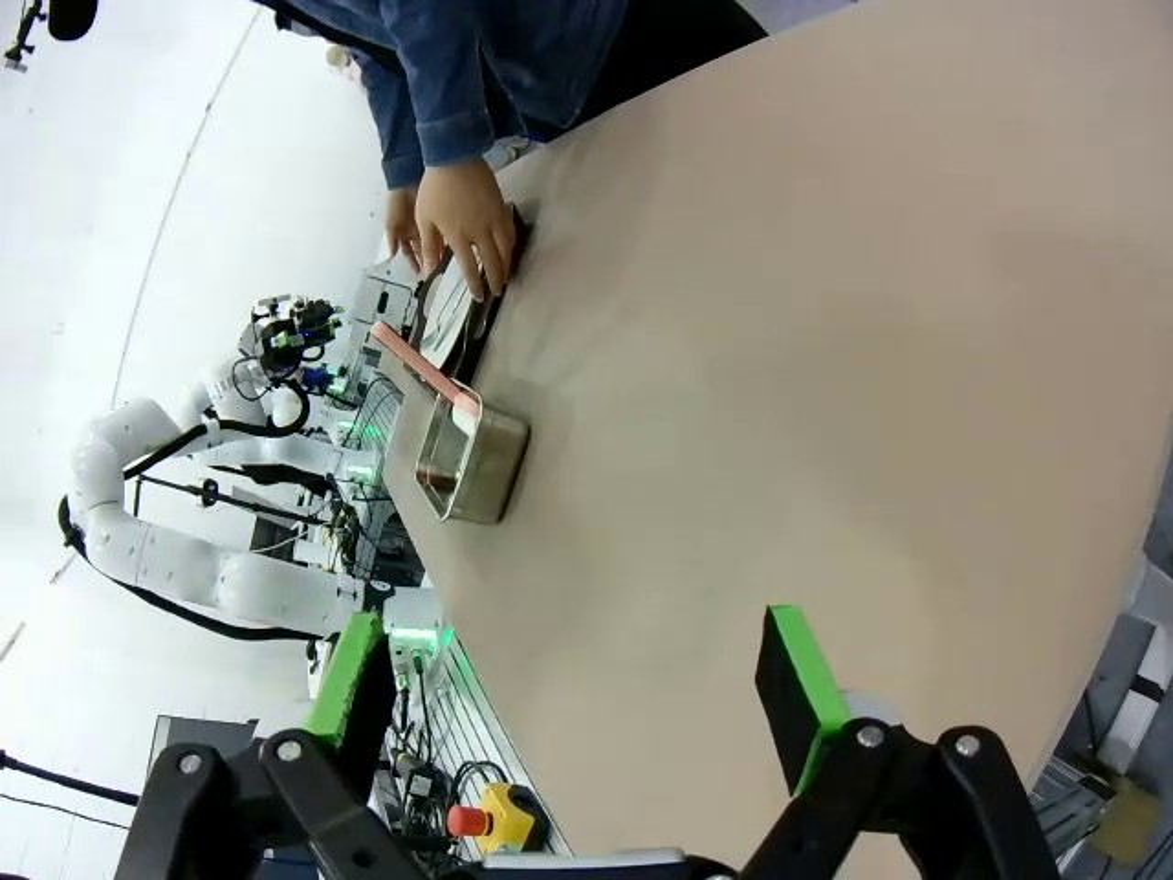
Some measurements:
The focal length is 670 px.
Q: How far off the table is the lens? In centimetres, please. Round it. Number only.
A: 24
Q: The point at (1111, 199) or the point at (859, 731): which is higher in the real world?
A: point at (859, 731)
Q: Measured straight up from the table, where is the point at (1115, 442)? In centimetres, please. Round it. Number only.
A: 0
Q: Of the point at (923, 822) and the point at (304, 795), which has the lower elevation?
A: point at (923, 822)
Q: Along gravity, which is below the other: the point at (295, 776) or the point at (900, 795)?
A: point at (900, 795)
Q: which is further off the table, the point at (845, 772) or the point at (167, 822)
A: point at (167, 822)
